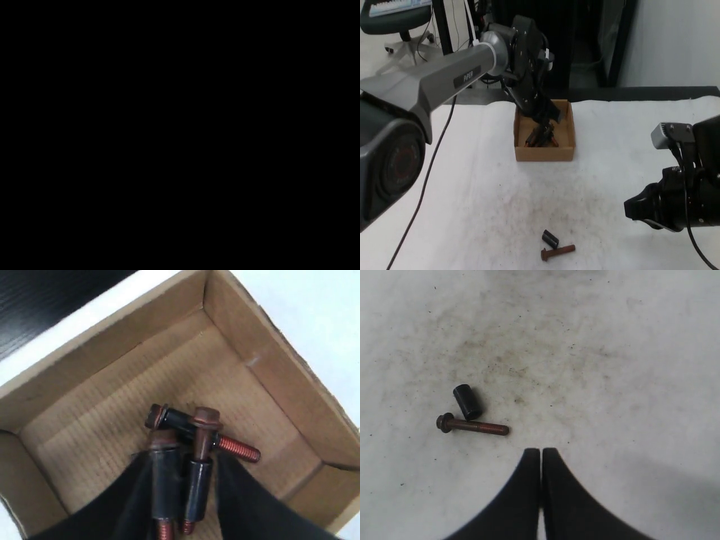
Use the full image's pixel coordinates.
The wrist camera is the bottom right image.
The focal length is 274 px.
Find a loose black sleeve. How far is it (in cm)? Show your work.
Location: (466, 401)
Edge pixels: (458, 406), (476, 397)
Apparent size = √((476 - 458)² + (406 - 397)²) = 20 px
Physical size ≈ 1.9 cm
Distance = focal length × physical size / apparent size = 274 × 1.9 / 20 = 26.0 cm
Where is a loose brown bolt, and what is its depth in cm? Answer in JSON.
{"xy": [472, 426], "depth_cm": 26.6}
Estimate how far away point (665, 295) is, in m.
0.24
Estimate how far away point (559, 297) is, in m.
0.28
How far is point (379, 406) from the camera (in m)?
0.33
